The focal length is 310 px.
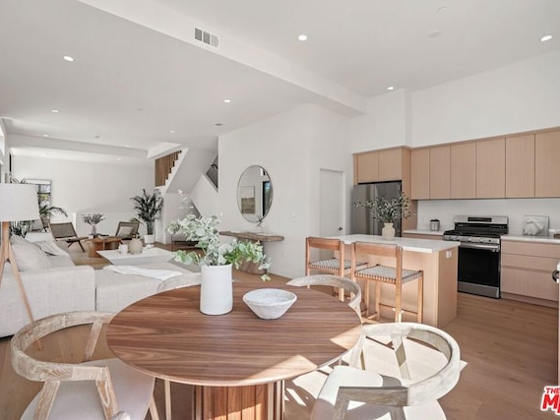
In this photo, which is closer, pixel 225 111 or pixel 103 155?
pixel 225 111

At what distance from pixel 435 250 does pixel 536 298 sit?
2105 millimetres

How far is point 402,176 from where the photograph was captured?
5.06m

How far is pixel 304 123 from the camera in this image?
16.2 feet

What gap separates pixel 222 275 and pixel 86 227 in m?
11.2

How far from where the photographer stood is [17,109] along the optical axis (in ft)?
17.0

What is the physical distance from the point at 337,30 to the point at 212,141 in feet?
16.0

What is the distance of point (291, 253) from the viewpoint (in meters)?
5.14

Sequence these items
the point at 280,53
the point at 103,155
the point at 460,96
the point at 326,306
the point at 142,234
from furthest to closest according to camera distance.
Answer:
the point at 142,234, the point at 103,155, the point at 460,96, the point at 280,53, the point at 326,306

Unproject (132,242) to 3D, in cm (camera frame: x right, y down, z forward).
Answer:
(-256, 56, 526)

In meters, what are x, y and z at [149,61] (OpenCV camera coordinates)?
(-1.51, -1.71, 3.50)

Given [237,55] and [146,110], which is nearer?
[237,55]

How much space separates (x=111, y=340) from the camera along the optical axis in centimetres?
108

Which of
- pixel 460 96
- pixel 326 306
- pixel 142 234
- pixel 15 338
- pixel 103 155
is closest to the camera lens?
pixel 15 338

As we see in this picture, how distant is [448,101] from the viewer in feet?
15.6

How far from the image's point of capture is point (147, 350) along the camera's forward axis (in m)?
1.02

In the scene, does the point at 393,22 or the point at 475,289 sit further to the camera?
the point at 475,289

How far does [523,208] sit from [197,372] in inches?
203

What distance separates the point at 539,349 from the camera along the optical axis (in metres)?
2.64

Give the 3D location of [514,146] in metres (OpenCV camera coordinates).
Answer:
(3.21, -0.88, 4.28)

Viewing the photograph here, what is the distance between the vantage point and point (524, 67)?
4098 mm

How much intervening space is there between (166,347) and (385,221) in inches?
126

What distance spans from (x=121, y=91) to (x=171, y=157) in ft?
16.3
